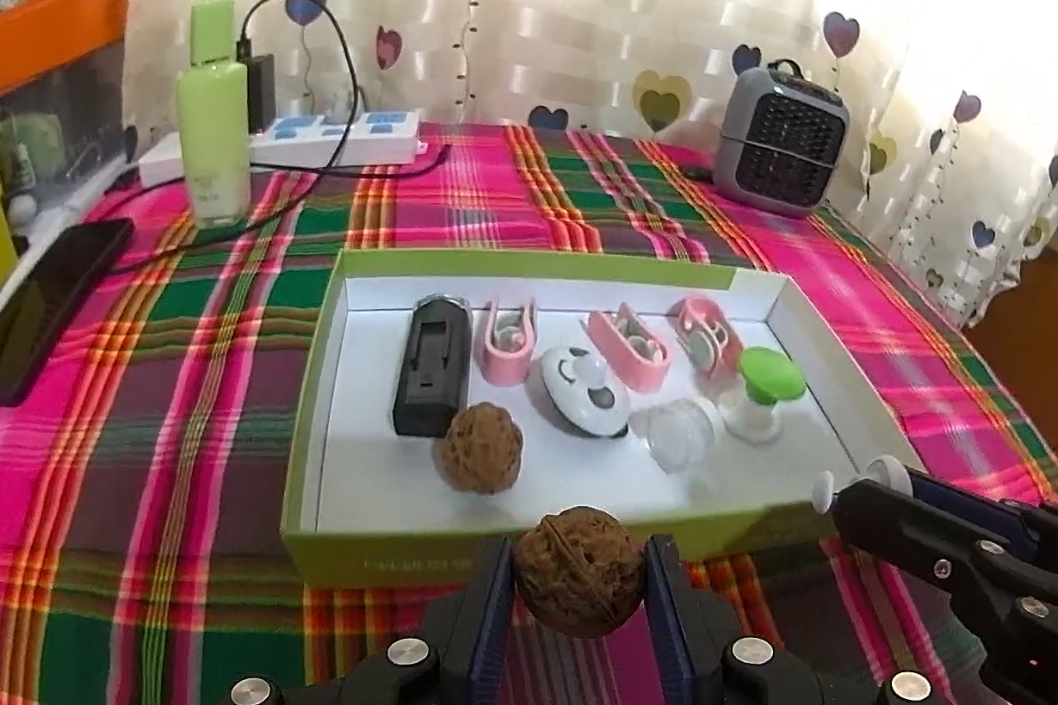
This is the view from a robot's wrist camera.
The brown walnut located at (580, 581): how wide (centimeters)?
2.8

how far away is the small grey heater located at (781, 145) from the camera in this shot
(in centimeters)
39.8

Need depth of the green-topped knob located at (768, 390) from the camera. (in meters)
0.213

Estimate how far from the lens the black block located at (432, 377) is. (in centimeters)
19.4

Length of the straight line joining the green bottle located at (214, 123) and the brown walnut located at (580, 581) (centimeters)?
32.9

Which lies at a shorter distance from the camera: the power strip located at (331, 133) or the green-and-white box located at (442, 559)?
green-and-white box

